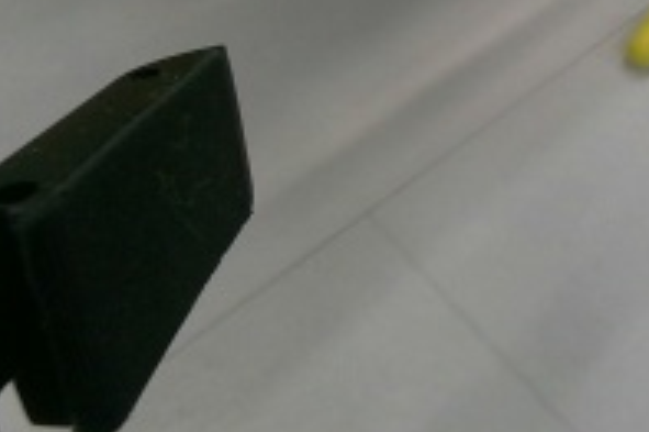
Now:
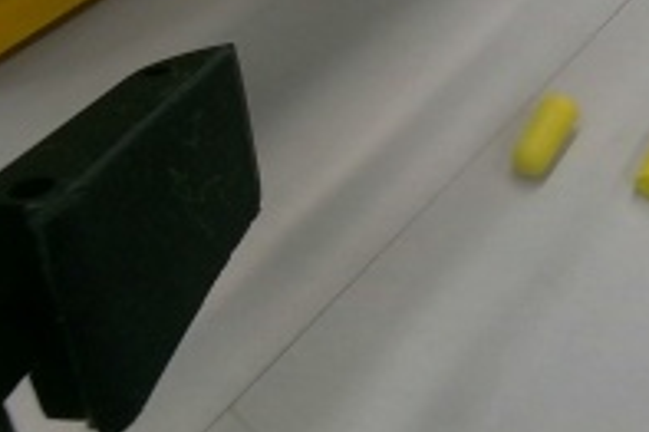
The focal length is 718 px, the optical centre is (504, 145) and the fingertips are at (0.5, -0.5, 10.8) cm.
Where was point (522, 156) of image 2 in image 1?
[632, 54]
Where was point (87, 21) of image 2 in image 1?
out of view
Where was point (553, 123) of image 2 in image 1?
out of view
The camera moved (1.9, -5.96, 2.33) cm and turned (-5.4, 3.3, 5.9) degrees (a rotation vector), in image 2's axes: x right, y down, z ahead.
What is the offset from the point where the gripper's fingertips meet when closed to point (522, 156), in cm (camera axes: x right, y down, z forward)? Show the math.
In image 1: (632, 54)
Lens distortion: small
Corrected for the turn = (632, 54) rotated by (5.4, -3.3, -5.9) degrees = (578, -25)
Shift in y = -25 − 156 = -181 px
Pixels from centre = -25 − 145 = -170 px
Depth = (focal length × move down − pixels from centre × move ahead) / shift = (718 × (-5.96) − (-170) × 2.33) / (-181) = (-4279.28 − (-396.1)) / (-181) = -3883.18 / (-181) = 21.5 cm
Right of the camera = (x − centre x) × depth / focal length = (522 − 504) × 21.5 / 718 = 0.5 cm
Down from the camera = (y − centre y) × depth / focal length = (156 − 145) × 21.5 / 718 = 0.3 cm
From the fingertips = (right, down, depth) − fingertips = (0.5, 0.3, 21.5) − (0.5, -0.5, 10.8) = (0.0, 0.8, 10.7) cm
Between the fingers? no
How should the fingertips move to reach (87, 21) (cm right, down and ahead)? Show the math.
In image 1: out of view, so can't triangulate
Estimated depth ≈ 22.8 cm
Right of the camera ≈ -13.4 cm
Down from the camera ≈ -4.0 cm
From the fingertips = (right, down, depth) − fingertips = (-13.4, -4.0, 22.8) − (0.5, -0.5, 10.8) = (-13.9, -3.5, 12.0) cm
Between the fingers? no
